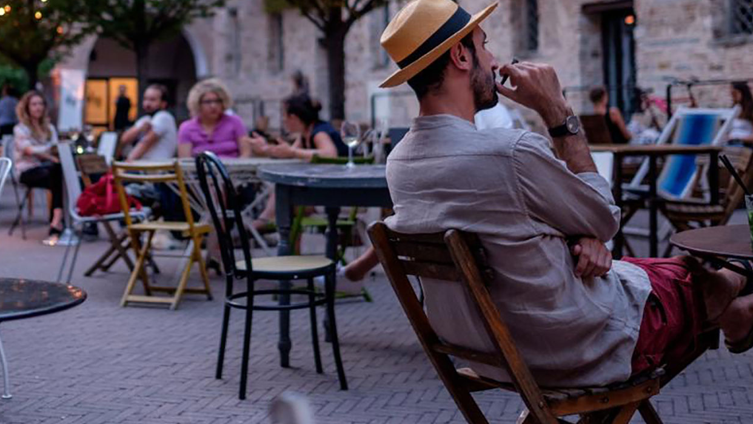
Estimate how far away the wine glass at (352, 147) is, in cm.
761.7
